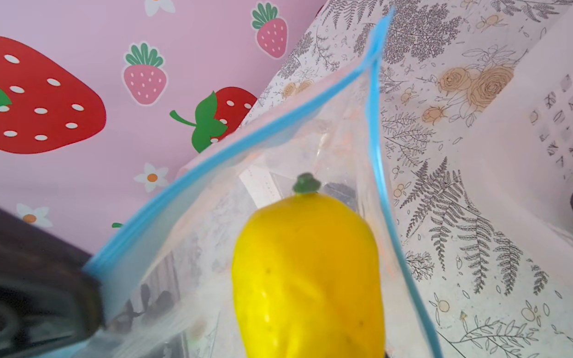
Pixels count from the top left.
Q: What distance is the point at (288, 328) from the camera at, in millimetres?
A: 66
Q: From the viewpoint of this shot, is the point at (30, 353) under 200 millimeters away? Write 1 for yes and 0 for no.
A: 1
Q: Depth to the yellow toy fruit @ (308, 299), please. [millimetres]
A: 66
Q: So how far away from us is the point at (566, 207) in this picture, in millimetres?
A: 172
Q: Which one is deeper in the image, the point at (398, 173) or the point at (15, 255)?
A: point at (398, 173)
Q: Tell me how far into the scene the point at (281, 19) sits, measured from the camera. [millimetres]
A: 603
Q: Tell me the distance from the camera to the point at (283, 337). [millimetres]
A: 66
